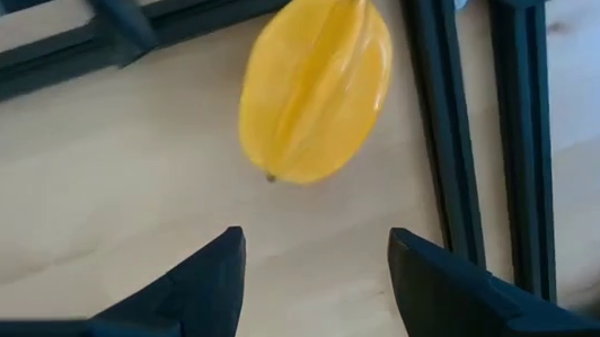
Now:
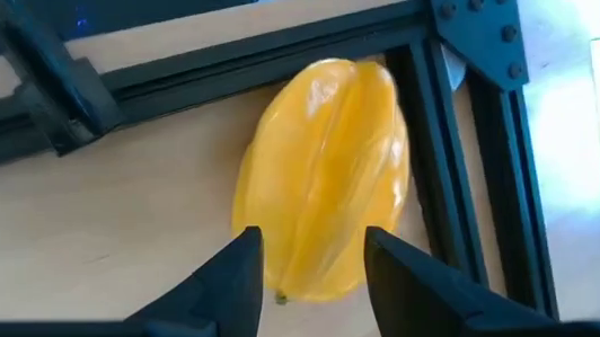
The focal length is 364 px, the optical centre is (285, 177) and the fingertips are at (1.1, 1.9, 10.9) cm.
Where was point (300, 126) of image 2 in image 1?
[286, 45]
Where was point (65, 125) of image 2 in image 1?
[119, 47]
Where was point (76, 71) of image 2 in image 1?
[123, 6]
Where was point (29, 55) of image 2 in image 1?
out of view
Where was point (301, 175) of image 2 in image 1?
[284, 85]
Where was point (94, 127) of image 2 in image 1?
[138, 48]
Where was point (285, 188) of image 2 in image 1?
[272, 93]
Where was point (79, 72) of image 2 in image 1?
[126, 6]
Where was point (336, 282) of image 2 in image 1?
[318, 163]
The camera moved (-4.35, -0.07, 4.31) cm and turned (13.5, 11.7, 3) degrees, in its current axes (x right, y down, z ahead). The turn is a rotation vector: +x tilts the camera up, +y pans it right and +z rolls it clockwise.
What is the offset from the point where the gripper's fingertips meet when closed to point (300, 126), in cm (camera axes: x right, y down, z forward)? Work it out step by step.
Match in image 1: (286, 45)
Lens distortion: small
Corrected for the turn = (286, 45) rotated by (-13.5, -11.7, -3) degrees = (208, 136)
Disparity in x = 208 - 300 = -92 px
Pixels from centre = 208 - 285 = -77 px
Depth = (focal length * move right - pixels from centre * move ahead) / disparity = (364 * (-4.35) - (-77) * 4.31) / (-92) = (-1583.4 - (-331.87)) / (-92) = -1251.53 / (-92) = 13.6 cm
Right of the camera = (x - centre x) * depth / focal length = (300 - 285) * 13.6 / 364 = 0.6 cm
Down from the camera = (y - centre y) * depth / focal length = (126 - 177) * 13.6 / 364 = -1.9 cm
Offset = (right, down, depth) - fingertips = (0.6, -1.9, 13.6) - (1.1, 1.9, 10.9) = (-0.5, -3.8, 2.7) cm
Between the fingers? no
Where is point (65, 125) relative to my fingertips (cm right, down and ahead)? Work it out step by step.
Match in image 1: (119, 47)
Lens distortion: small
Corrected for the turn = (119, 47) rotated by (-13.5, -11.7, -3) degrees = (26, 139)
Disparity in x = 26 - 65 = -39 px
Pixels from centre = 26 - 285 = -259 px
Depth = (focal length * move right - pixels from centre * move ahead) / disparity = (364 * (-4.35) - (-259) * 4.31) / (-39) = (-1583.4 - (-1116.29)) / (-39) = -467.11 / (-39) = 12.0 cm
Right of the camera = (x - centre x) * depth / focal length = (65 - 285) * 12.0 / 364 = -7.3 cm
Down from the camera = (y - centre y) * depth / focal length = (125 - 177) * 12.0 / 364 = -1.7 cm
Offset = (right, down, depth) - fingertips = (-7.3, -1.7, 12.0) - (1.1, 1.9, 10.9) = (-8.4, -3.6, 1.1) cm
Between the fingers? no
